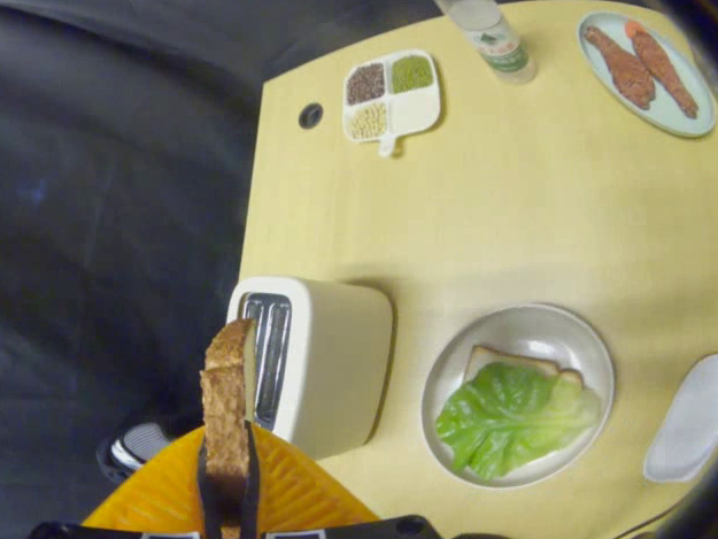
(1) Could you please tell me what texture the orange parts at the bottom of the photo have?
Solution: Ridged, with raised lines
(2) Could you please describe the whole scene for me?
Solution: A camera looks down on a pale yellow table set with several foods and kitchen items, with dark fabric off to the left. A gripper with orange parts holds a piece of bread beside a white toaster, and a dish nearby holds bread topped with a green leaf. Farther away are a divided white tray of small grains or beans, a bottle, and a plate with browned pieces of food.
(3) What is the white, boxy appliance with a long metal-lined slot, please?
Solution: It is a toaster.
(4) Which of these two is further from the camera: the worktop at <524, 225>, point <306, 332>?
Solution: worktop at <524, 225>
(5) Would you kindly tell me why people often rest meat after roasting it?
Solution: Resting helps the meat keep more of its juices when it is cut.
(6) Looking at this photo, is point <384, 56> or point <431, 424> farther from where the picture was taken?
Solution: point <384, 56>
